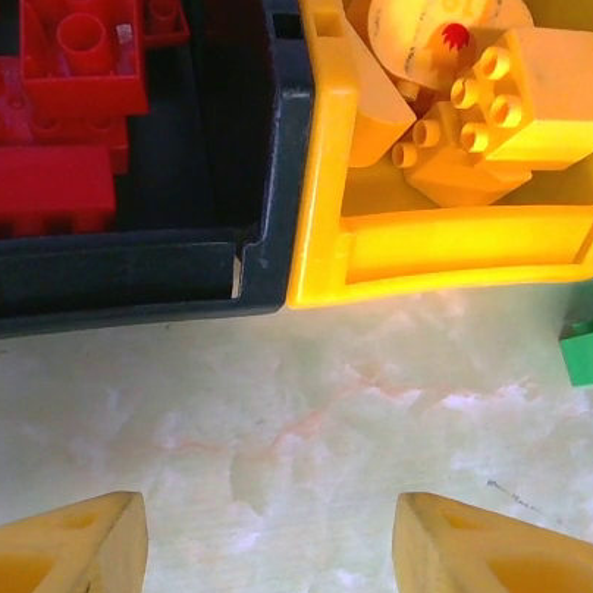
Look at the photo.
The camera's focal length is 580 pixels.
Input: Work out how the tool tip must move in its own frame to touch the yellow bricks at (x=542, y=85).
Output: right by 7.8 cm, up by 4.7 cm, forward by 11.0 cm
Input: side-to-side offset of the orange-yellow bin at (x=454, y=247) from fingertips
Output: right by 5.6 cm
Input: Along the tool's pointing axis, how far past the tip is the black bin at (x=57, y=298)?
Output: 6.2 cm
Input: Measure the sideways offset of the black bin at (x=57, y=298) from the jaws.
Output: left by 5.6 cm
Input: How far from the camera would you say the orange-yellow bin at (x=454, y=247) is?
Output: 17.8 cm
